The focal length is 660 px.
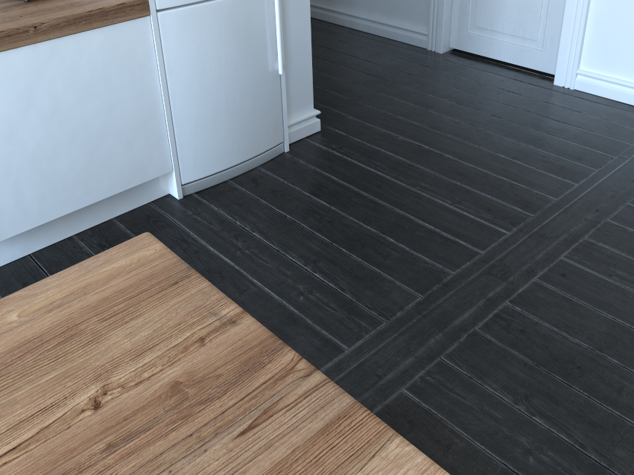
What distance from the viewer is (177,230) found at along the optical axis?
2612 millimetres

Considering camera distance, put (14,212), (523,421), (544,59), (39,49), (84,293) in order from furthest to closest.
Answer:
(544,59) > (14,212) > (39,49) > (523,421) > (84,293)

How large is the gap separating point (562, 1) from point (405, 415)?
2702mm

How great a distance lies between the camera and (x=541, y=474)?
67.2 inches

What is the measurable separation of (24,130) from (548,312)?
6.08 feet

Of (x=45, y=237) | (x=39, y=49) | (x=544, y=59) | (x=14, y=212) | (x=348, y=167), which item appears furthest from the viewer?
(x=544, y=59)

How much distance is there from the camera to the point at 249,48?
8.82 ft

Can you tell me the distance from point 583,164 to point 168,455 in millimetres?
2552

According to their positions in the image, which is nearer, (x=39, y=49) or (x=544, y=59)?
(x=39, y=49)

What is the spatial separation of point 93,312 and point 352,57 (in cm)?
338

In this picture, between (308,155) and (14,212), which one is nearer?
(14,212)

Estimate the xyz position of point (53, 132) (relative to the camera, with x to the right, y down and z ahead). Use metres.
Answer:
(-0.94, -0.37, 2.29)

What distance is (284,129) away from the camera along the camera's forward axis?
3062 mm

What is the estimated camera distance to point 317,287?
7.56ft

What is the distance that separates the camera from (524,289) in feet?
7.44

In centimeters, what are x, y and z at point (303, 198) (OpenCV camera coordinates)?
(-6, -17, 278)

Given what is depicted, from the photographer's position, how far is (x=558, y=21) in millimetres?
3614

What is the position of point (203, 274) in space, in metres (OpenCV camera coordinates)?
(-0.41, 0.13, 2.38)

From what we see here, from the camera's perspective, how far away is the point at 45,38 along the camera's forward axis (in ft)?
6.93

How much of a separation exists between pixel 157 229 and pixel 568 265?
1.55 metres

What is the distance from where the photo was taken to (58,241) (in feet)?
8.45

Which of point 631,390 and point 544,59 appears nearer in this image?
point 631,390

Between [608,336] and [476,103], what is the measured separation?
1779mm
